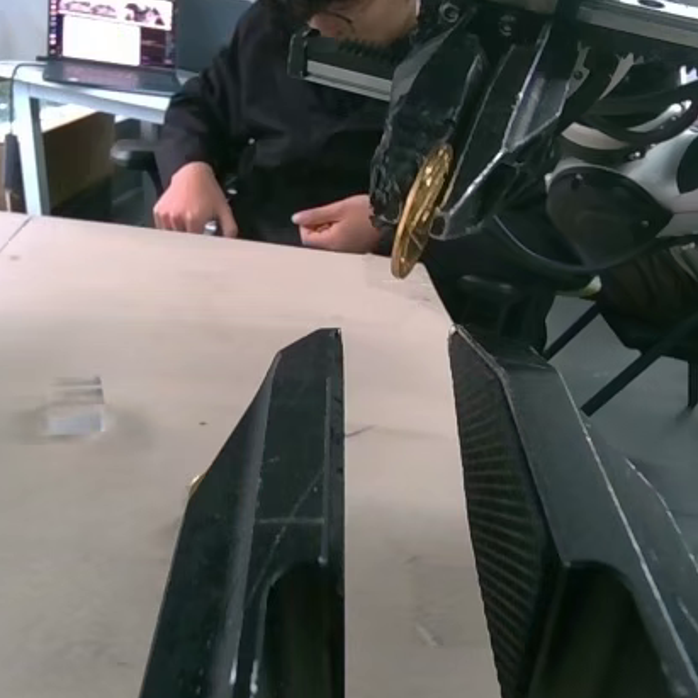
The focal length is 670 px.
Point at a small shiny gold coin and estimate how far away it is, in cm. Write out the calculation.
Location: (430, 191)
Edges: (392, 274), (450, 147)
Apparent size = sqrt((450 - 392)^2 + (274 - 147)^2) = 140 px
True size: about 2.8 cm
Depth = focal length * true size / apparent size = 670 * 2.8 / 140 = 13.4 cm
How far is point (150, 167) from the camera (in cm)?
103.5
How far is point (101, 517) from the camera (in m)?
0.310
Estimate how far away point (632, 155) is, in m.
0.313
